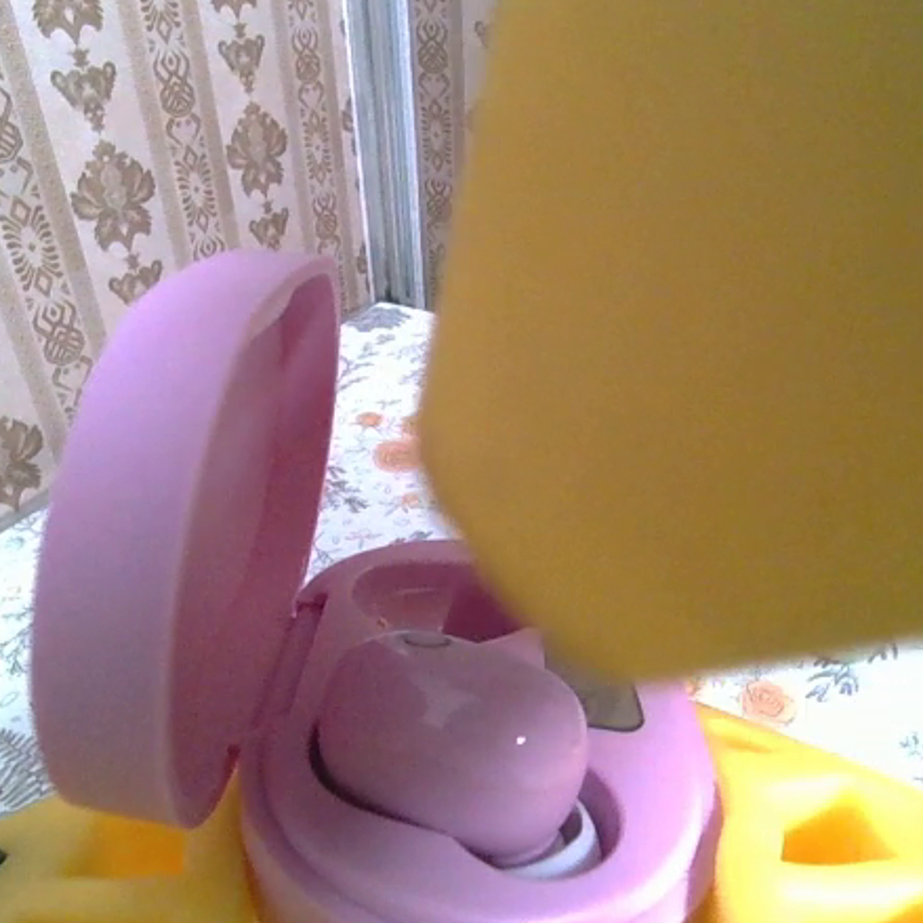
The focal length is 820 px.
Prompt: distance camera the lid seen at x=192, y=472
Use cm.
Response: Roughly 4.4 centimeters from the viewpoint.

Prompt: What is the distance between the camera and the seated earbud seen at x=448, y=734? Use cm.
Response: Roughly 5.6 centimeters from the viewpoint.

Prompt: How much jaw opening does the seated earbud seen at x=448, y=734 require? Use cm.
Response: 2.0 centimeters wide.

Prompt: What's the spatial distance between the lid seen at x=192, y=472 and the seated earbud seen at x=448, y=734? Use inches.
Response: Roughly 1.0 inches in a straight line.

